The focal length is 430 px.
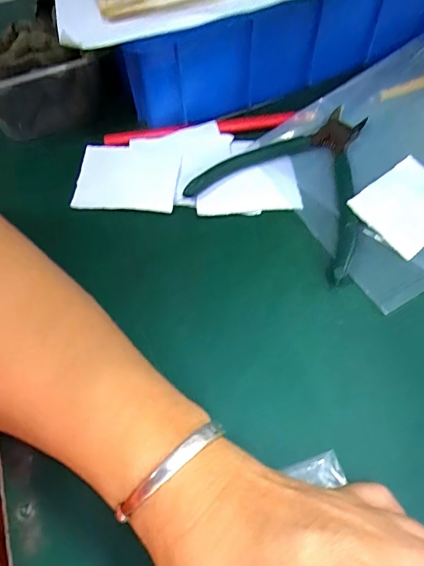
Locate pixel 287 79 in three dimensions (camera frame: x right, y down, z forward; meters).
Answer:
(0.059, -0.158, 0.335)

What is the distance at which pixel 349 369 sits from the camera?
0.249 metres

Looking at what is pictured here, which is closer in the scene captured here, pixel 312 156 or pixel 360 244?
pixel 360 244

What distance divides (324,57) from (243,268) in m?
0.184

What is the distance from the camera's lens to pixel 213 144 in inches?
12.28

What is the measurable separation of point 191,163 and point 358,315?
151mm

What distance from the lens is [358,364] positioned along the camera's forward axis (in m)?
0.249

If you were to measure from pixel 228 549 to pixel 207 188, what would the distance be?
0.219 meters

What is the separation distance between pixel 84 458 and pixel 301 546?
0.087 meters

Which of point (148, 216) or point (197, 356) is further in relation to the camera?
point (148, 216)

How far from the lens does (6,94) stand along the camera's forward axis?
303 millimetres

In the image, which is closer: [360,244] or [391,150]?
[360,244]

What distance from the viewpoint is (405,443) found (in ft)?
0.745

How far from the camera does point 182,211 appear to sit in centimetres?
29.8

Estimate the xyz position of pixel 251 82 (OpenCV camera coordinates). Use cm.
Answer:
(2.9, -15.0, 32.1)

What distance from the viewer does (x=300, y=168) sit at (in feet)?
1.029

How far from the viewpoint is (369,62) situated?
0.348m

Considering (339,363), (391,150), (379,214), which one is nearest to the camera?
(339,363)

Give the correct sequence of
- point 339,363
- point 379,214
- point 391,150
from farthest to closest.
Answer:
point 391,150 > point 379,214 > point 339,363

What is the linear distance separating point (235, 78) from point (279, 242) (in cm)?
12.8

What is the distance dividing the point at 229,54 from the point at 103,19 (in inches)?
3.26

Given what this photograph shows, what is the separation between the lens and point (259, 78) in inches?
12.63

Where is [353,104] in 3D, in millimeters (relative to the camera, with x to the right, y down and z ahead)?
(110, -138, 334)
